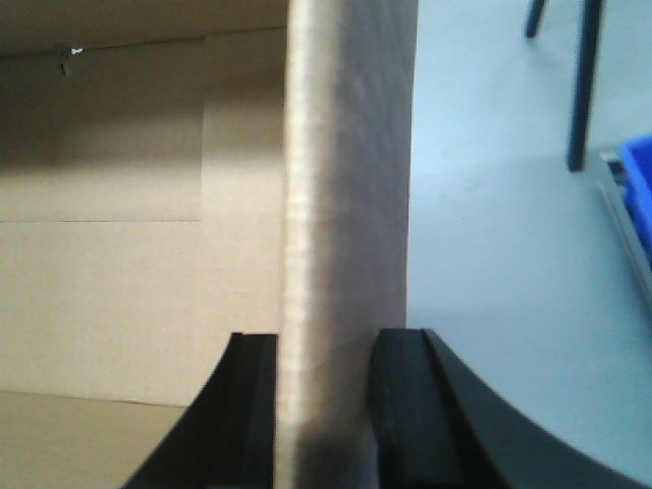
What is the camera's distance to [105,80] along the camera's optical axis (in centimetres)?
37.3

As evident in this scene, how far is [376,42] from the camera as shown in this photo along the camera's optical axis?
12.0cm

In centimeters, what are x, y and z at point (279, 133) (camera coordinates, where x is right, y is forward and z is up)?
(-3.1, 32.7, 5.9)

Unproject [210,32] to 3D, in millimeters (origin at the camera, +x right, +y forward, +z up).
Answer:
(-74, 326, 123)

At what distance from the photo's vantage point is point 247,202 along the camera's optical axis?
33.0 centimetres

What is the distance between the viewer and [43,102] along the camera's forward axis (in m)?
0.39

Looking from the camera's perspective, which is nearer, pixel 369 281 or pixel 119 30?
pixel 369 281

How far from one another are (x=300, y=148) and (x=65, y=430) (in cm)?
30.0

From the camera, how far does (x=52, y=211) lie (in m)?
0.37

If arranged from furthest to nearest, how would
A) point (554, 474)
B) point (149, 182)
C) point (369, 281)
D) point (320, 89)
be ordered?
point (149, 182), point (369, 281), point (320, 89), point (554, 474)

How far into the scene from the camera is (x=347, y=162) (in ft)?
0.33

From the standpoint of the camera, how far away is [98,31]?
340 mm

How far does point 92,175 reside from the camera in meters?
0.35

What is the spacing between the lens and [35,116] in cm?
39.4

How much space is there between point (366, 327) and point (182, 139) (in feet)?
0.88

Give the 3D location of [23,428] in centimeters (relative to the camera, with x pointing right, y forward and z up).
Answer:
(-18.5, 31.4, -12.3)

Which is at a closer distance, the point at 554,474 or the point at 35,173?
the point at 554,474

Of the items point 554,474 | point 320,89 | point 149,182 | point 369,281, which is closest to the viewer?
point 554,474

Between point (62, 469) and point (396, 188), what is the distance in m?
0.23

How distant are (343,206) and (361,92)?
2.6 centimetres

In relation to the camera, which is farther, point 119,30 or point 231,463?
point 119,30

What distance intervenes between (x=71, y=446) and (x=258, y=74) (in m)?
0.24
